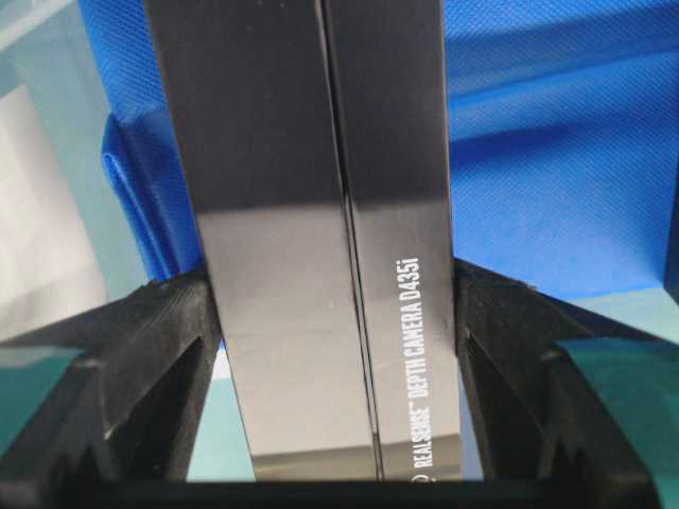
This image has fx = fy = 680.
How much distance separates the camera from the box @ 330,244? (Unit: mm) 139 mm.
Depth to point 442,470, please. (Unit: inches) Roughly 6.4 in.
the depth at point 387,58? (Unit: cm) Its depth is about 12.4 cm.
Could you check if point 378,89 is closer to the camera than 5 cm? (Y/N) N
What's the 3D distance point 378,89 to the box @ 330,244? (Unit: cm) approx 3.3 cm
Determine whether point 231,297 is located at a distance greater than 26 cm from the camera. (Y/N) N
